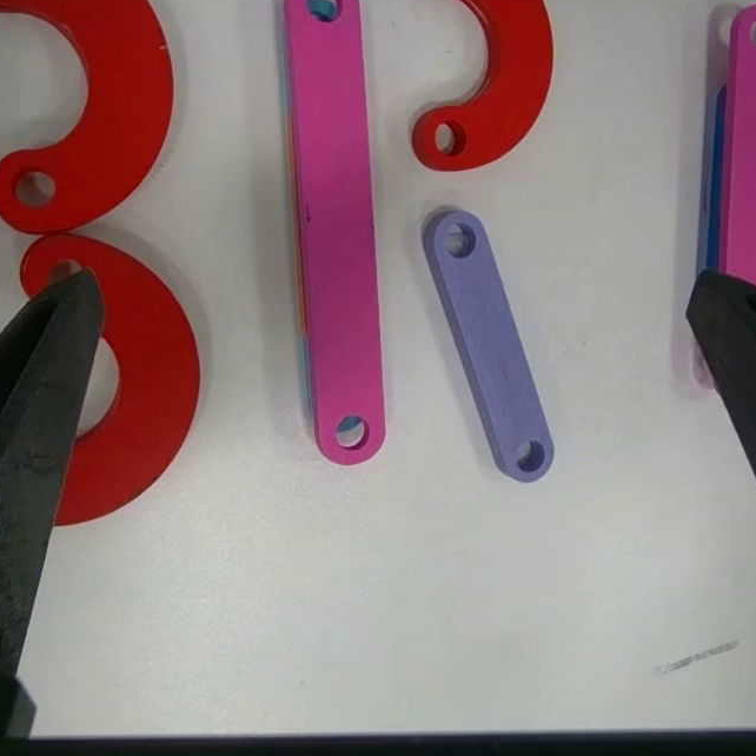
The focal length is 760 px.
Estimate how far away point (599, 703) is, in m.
0.262
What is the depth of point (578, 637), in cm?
25.6
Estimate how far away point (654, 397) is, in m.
0.259
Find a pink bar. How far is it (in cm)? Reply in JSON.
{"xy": [326, 63], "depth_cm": 19.9}
